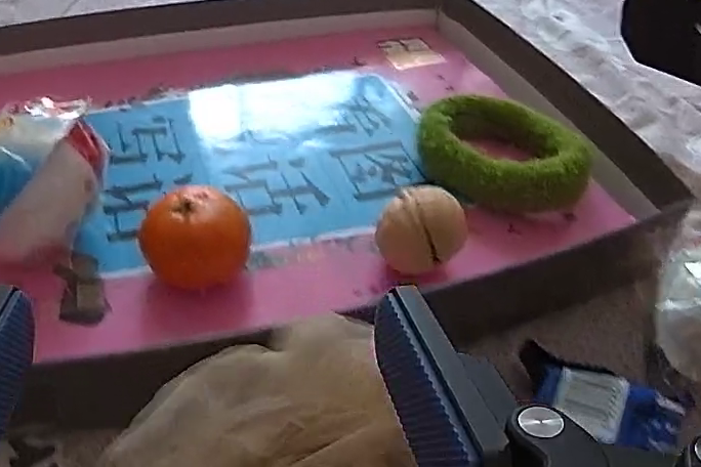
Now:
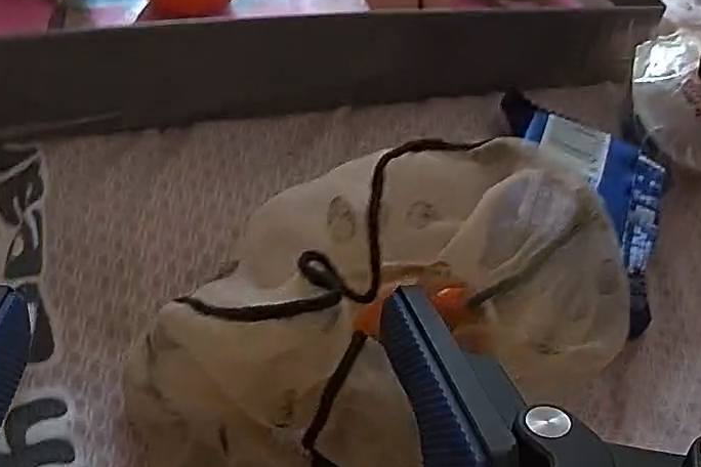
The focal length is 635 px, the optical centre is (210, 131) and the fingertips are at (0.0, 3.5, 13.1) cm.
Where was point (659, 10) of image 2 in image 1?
[687, 200]
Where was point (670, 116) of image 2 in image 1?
[695, 342]
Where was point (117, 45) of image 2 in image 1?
[120, 367]
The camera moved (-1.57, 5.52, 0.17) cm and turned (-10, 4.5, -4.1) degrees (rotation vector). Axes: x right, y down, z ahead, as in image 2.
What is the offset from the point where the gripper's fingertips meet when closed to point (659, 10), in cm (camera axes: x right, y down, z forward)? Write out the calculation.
Same point in image 1: (687, 200)
Lens distortion: too large to triangulate
Depth: about 21.0 cm
Right of the camera: about 18.5 cm
Down from the camera: about -5.0 cm
Offset = (right, down, depth) - fingertips = (18.5, -5.0, 21.0) - (0.0, 3.5, 13.1) = (18.5, -8.5, 7.9) cm
Would the fingertips close on that exact spot? no
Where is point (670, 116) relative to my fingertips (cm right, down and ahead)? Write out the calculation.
Same point in image 1: (695, 342)
Lens distortion: too large to triangulate
Depth: about 17.0 cm
Right of the camera: about 15.3 cm
Down from the camera: about -0.5 cm
Offset = (right, down, depth) - fingertips = (15.3, -0.5, 17.0) - (0.0, 3.5, 13.1) = (15.3, -4.0, 3.9) cm
Would the fingertips close on that exact spot? no
